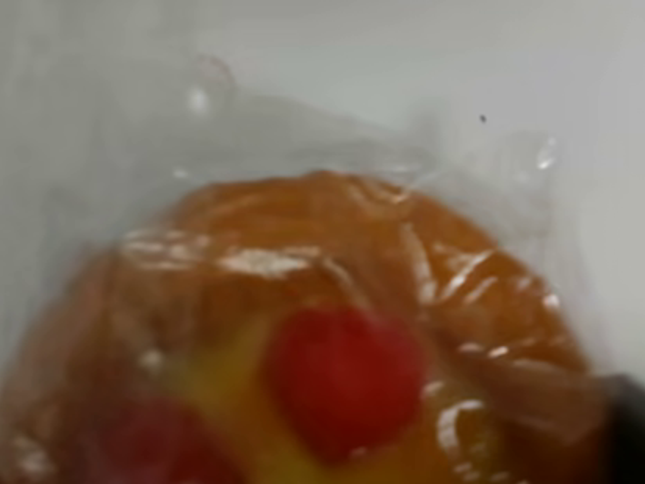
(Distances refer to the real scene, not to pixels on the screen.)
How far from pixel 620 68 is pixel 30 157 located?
81 mm

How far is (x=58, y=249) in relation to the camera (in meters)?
0.128

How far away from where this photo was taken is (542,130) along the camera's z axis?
0.413 feet

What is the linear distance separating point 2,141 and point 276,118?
0.039 metres

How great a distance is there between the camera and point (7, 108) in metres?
0.134

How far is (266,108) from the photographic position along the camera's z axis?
0.130 meters

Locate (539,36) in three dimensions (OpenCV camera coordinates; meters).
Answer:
(0.029, -0.027, 0.129)

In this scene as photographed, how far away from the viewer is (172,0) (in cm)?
13.5

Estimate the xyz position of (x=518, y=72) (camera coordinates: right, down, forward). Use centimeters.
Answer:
(2.6, -2.3, 12.8)

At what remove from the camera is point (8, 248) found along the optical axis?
0.129 meters

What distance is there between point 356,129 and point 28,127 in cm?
4.6

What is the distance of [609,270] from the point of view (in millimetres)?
121

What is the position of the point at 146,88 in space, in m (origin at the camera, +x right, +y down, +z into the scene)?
(-0.025, -0.021, 0.133)

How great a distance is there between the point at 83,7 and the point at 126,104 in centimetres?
1.6

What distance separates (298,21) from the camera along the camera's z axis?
0.436ft

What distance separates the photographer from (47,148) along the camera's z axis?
0.433 ft

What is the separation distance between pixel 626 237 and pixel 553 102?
0.020 metres
